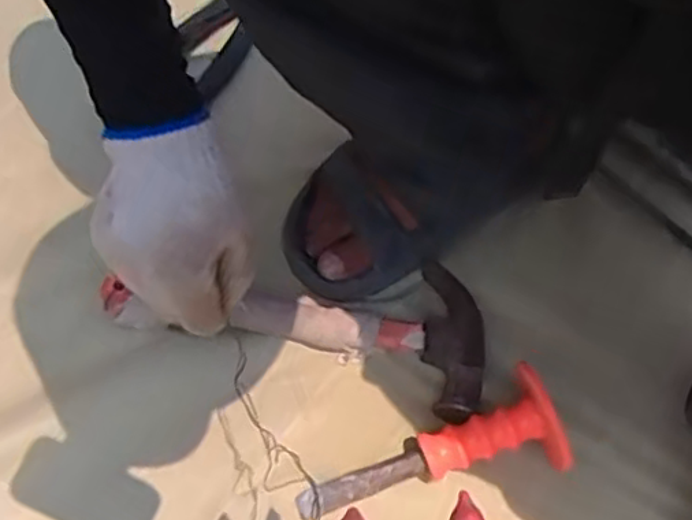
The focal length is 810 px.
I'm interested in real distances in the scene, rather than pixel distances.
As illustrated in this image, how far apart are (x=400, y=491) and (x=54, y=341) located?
0.920 ft

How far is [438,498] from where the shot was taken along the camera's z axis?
569mm

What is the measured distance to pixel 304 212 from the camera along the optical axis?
0.656 m

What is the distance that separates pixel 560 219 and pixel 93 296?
0.378 m

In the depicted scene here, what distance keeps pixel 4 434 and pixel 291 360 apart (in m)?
0.214

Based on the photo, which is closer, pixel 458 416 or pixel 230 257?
pixel 230 257

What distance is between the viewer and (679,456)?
59.0cm

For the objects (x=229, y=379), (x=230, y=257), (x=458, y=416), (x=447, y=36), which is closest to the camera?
(x=447, y=36)

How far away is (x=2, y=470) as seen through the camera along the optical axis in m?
0.556

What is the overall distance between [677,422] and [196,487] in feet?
1.178

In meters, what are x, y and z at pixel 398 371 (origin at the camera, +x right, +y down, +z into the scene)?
(0.041, 0.086, 0.621)

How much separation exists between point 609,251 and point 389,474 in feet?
0.862

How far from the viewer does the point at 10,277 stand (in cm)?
64.0

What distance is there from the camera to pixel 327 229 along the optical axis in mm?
640

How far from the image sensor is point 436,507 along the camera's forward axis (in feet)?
1.858

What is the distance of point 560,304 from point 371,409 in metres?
0.171

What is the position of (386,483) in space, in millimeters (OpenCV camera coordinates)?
(28, 156, 557)

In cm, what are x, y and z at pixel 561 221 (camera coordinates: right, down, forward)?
(17.6, -3.1, 67.2)

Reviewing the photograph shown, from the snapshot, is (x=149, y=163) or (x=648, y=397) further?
(x=648, y=397)

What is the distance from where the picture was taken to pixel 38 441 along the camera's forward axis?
56.4 cm

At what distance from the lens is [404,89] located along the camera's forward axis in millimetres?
510

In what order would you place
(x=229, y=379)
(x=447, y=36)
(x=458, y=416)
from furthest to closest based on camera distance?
(x=229, y=379) → (x=458, y=416) → (x=447, y=36)
